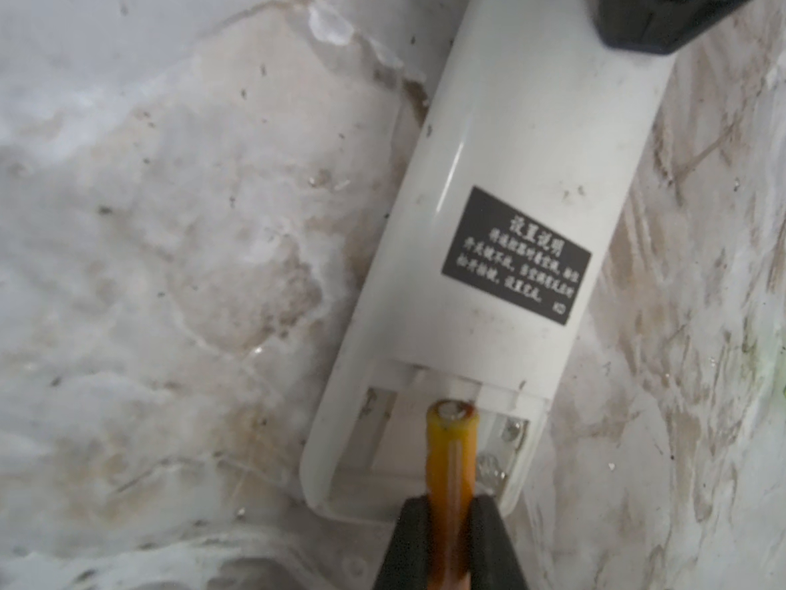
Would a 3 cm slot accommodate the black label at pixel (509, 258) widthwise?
Yep.
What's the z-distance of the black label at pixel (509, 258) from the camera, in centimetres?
Depth: 9.3 cm.
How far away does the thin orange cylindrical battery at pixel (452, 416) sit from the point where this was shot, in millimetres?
Roughly 87 mm from the viewpoint.
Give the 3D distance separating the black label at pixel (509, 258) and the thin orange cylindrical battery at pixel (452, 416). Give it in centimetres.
About 3.1 cm apart.
